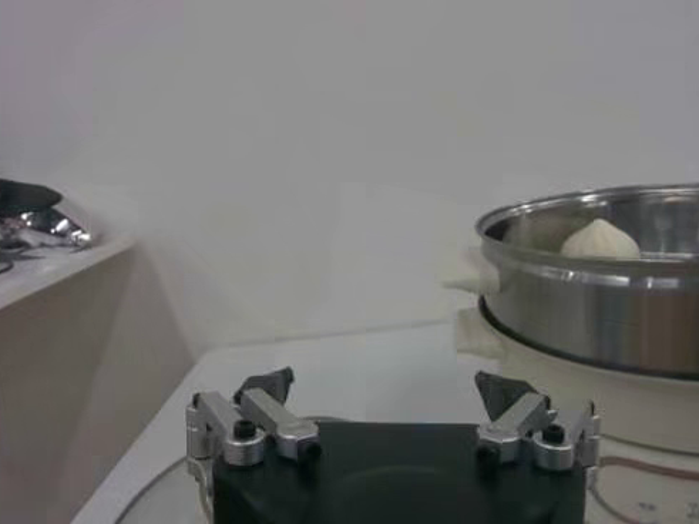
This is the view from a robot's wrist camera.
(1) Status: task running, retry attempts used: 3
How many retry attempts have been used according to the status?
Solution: The status says 3 retry attempts have been used.
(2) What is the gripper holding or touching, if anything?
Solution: Nothing, as far as can be seen.
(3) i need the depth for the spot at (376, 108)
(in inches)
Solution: 26.8 in
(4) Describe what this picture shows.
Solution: An open two-jaw gripper faces a white surface by a pale wall, with a pale bun in a round metal steamer on a cream-coloured base to the right and some dark and shiny items on a ledge to the left.
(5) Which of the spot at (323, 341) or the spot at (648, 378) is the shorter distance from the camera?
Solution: the spot at (648, 378)
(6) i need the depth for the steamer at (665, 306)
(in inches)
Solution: 10.4 in
